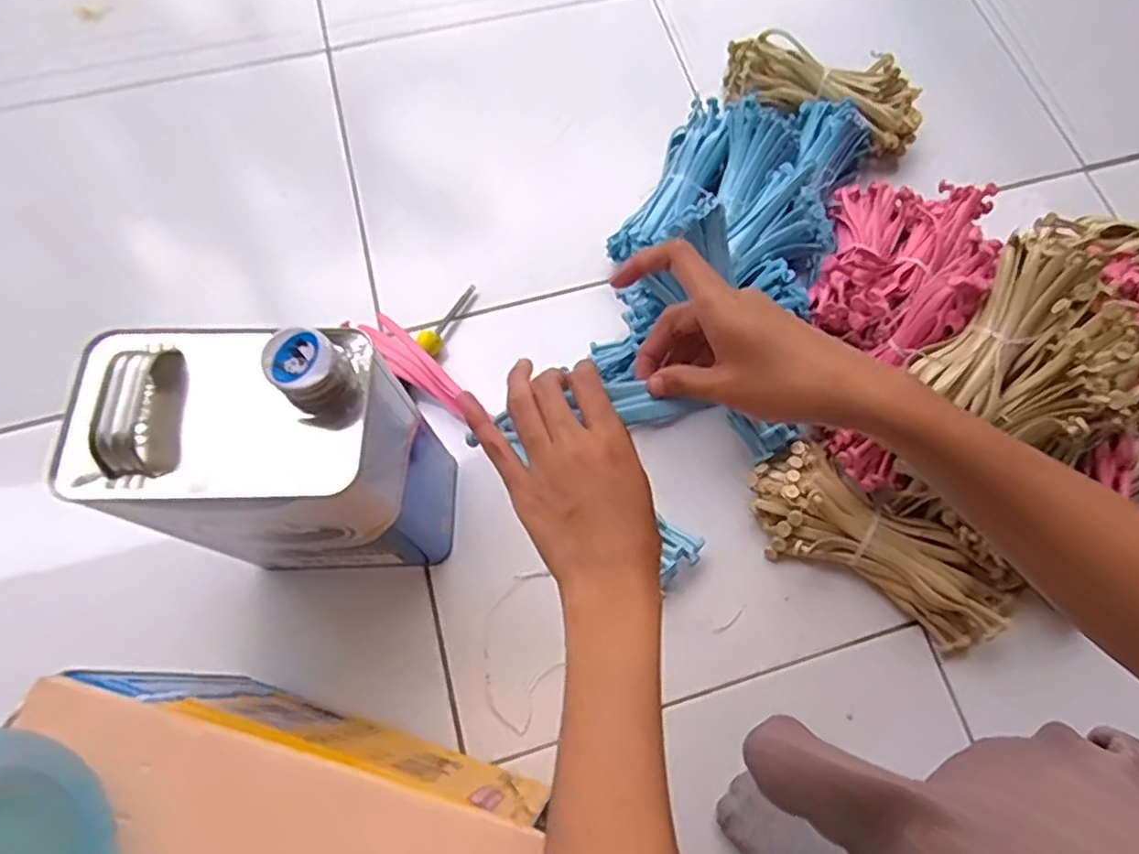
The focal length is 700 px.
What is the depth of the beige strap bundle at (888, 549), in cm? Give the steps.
Edges: (751, 476), (1009, 618)
Actual size ≈ 25.5 cm
Size in pixels = √((1009 - 751)² + (618 - 476)²) = 294 px
Distance = focal length × actual size / size in pixels = 700 × 25.5 / 294 = 60.7 cm
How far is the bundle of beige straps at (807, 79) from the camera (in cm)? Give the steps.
Edges: (727, 47), (922, 119)
Actual size ≈ 23.4 cm
Size in pixels = √((922 - 727)² + (119 - 47)²) = 208 px
Distance = focal length × actual size / size in pixels = 700 × 23.4 / 208 = 78.7 cm
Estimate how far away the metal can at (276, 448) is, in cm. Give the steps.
Edges: (49, 463), (456, 463)
Actual size ≈ 28.7 cm
Size in pixels = 456 - 49 = 407 px
Distance = focal length × actual size / size in pixels = 700 × 28.7 / 407 = 49.4 cm
